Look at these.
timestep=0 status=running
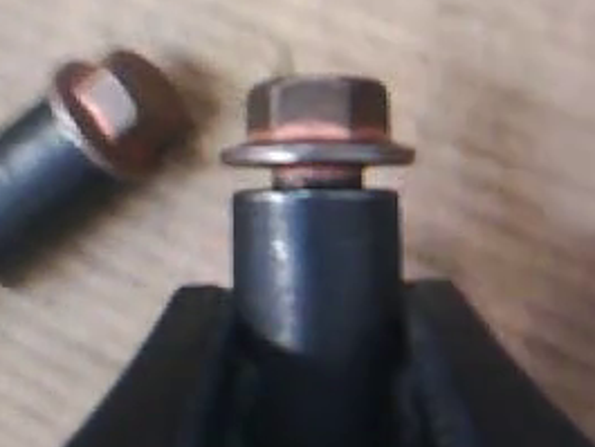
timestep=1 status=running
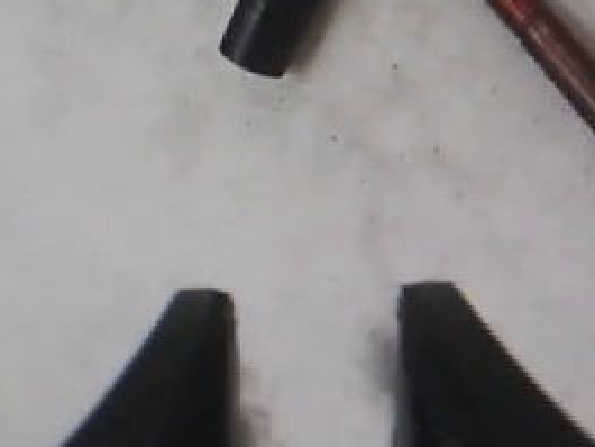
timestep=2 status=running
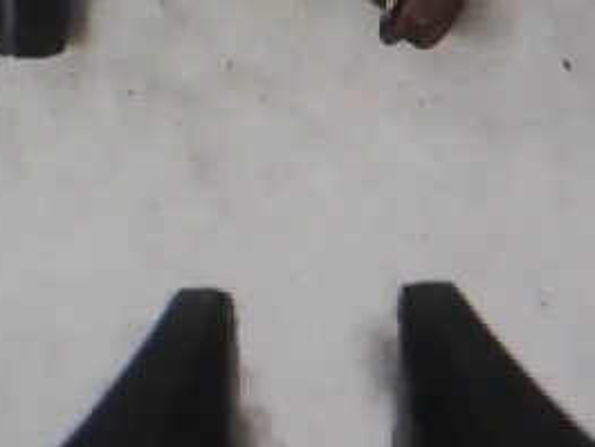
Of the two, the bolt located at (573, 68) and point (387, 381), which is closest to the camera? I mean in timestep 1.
bolt located at (573, 68)
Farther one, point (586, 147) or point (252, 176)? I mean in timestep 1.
point (252, 176)
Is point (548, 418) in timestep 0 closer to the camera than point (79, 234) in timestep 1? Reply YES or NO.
YES
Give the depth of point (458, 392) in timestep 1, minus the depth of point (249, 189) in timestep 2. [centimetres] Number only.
-16.4
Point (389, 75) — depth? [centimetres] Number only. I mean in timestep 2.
23.2
